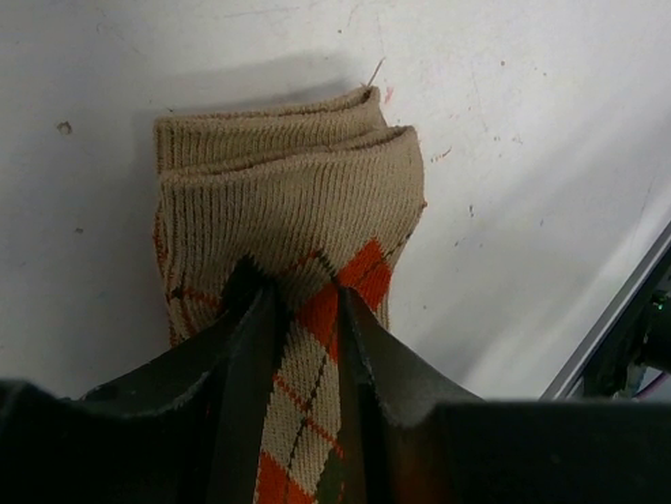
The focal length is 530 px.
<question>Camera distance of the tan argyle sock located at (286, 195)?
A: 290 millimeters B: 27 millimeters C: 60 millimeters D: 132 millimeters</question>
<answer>D</answer>
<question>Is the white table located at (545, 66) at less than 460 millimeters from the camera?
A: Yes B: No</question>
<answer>A</answer>
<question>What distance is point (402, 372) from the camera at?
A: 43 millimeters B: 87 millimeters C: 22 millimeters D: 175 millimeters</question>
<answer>B</answer>
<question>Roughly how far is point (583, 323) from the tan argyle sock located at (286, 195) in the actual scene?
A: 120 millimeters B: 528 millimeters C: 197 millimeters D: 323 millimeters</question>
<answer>D</answer>
